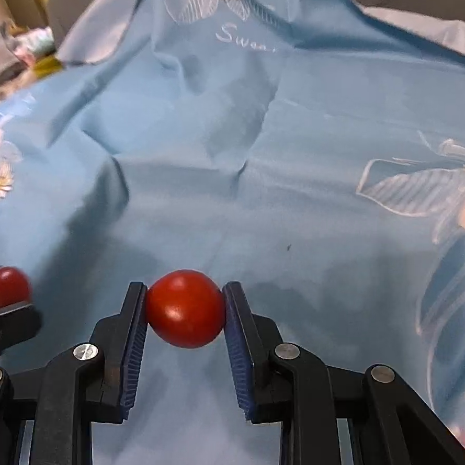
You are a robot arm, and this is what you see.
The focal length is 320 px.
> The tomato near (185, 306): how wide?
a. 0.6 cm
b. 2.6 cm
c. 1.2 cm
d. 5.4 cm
b.
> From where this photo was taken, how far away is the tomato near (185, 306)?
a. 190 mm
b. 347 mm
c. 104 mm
c.
